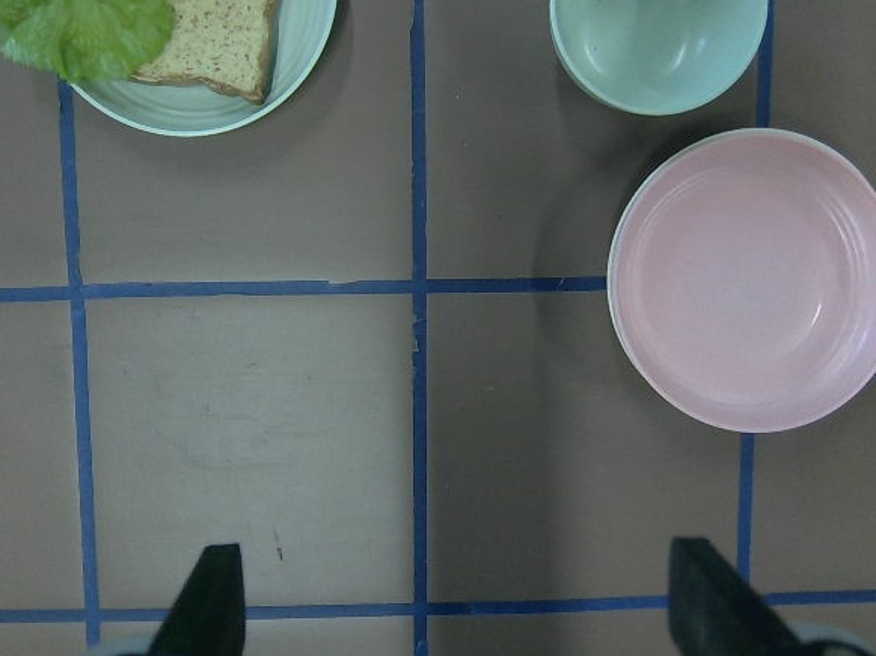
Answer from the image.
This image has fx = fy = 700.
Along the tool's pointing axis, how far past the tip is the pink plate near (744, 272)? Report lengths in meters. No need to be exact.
Roughly 0.35 meters.
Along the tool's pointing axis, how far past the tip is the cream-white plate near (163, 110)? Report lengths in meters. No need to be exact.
Roughly 0.33 meters.
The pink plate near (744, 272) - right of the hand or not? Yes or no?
Yes.
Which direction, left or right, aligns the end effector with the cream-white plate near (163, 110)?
I'm going with left.
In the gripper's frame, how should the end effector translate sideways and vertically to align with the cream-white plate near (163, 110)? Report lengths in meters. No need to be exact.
Go 0.17 meters to the left and 0.15 meters up.
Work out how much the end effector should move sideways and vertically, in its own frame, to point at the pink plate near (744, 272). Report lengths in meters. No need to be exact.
Aligning the claw with the pink plate near (744, 272) in the gripper frame takes 0.23 meters to the right and 0.04 meters up.
